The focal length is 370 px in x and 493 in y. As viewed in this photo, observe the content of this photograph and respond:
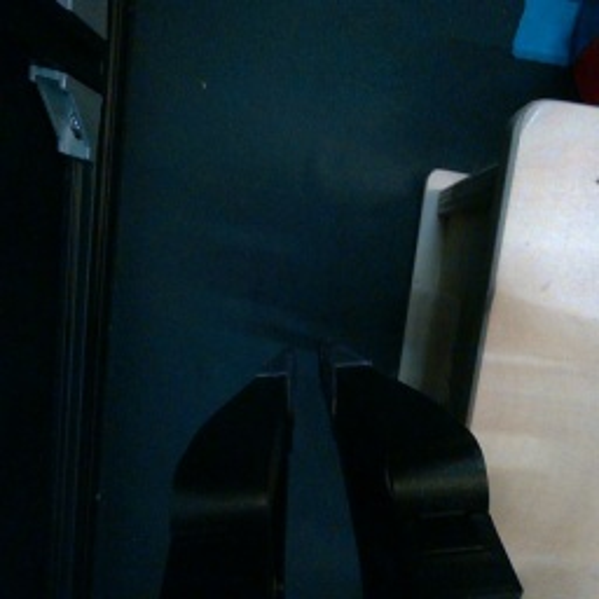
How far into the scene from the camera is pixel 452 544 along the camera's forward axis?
0.068m

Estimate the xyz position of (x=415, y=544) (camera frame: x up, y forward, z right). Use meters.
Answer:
(-0.034, 0.068, 0.022)

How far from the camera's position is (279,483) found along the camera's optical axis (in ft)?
0.267

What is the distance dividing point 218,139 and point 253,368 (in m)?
0.127

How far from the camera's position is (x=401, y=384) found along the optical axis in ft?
0.331

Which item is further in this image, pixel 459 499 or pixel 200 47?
pixel 200 47

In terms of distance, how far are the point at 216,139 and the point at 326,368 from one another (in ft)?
0.599

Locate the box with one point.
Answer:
(501, 307)

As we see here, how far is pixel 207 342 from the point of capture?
0.273 metres

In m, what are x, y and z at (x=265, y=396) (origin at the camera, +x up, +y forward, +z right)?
(-0.020, 0.101, -0.009)

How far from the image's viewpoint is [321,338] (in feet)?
0.863

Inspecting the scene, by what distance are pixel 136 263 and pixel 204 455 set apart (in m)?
0.224

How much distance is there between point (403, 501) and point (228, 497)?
0.034 metres

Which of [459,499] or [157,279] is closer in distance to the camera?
[459,499]

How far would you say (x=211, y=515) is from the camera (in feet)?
0.228

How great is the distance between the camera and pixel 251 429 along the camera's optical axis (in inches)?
3.36

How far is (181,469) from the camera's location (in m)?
0.073
